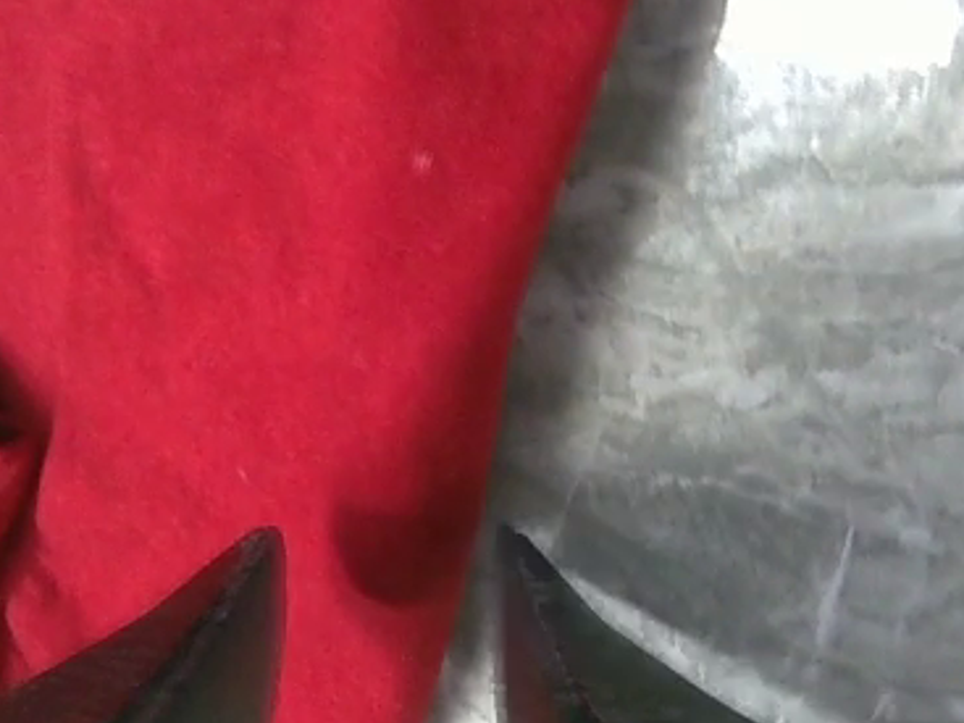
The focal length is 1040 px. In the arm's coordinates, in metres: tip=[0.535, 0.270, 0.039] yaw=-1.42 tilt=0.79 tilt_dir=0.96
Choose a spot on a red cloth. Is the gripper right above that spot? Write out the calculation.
Red cloth: at (130, 135)
Where the gripper would land: (406, 542)
Offset right in the picture ~ -0.050 m
Offset up in the picture ~ 0.055 m
Picture right, in the arm's axes = (cos(yaw), sin(yaw)) = (cos(-1.42), sin(-1.42)) = (0.150, -0.989)
Picture up, in the arm's axes = (-sin(yaw), cos(yaw)) = (0.989, 0.150)
Move = offset right * picture right + offset up * picture up = -0.050 * (0.150, -0.989) + 0.055 * (0.989, 0.150) = (0.047, 0.058) m
Goal = tip + move = (0.535, 0.270) + (0.047, 0.058) = (0.582, 0.328) m
Length of the move = sqrt(0.047**2 + 0.058**2) = 0.075 m
Lined up (within 0.02 m)? 0.075 >= 0.02, so no
